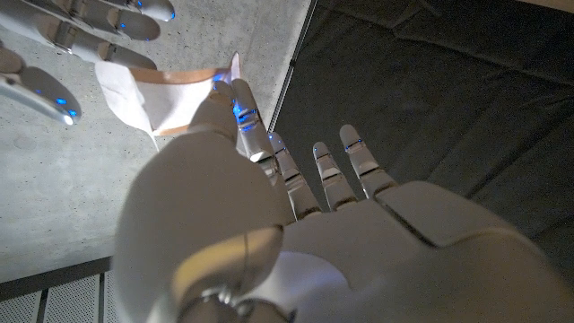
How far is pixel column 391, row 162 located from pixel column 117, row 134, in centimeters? Approximately 99.3 cm.
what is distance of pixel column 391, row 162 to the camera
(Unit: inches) 23.0 in or so.
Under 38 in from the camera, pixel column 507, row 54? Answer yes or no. yes
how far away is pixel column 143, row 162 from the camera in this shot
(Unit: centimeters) I'd estimate 90.8 cm.
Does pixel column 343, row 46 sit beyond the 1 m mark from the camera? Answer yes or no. no
